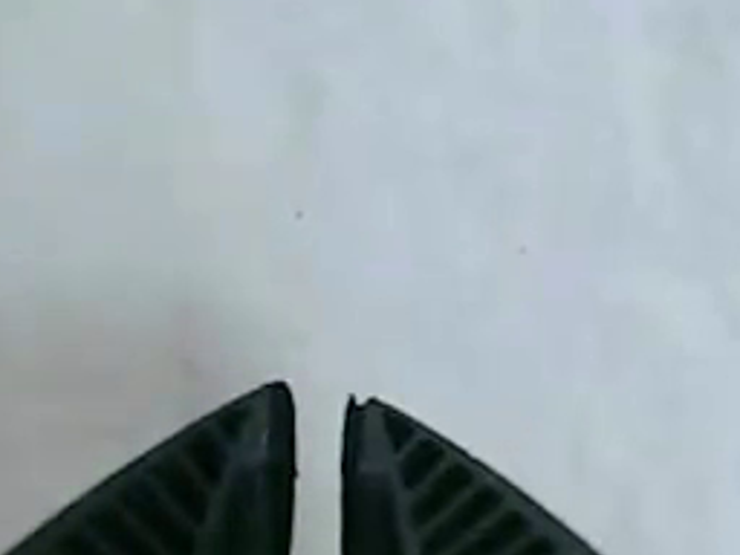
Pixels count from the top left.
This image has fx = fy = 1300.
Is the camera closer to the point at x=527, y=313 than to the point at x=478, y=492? no
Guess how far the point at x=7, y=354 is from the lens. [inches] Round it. around 6in
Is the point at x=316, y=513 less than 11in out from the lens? yes
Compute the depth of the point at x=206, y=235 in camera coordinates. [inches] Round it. around 6in
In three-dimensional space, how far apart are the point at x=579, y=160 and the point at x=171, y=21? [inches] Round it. around 2in
